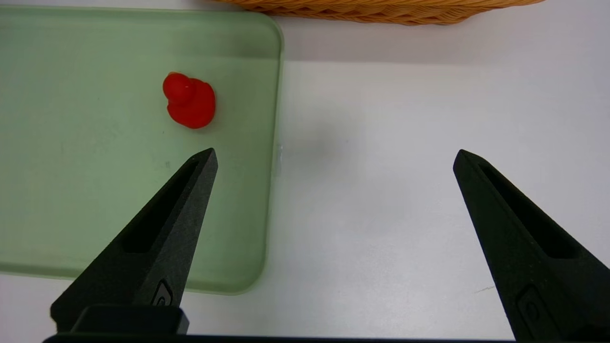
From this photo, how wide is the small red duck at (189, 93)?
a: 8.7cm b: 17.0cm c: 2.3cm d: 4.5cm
d
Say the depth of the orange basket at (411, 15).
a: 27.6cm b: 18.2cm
a
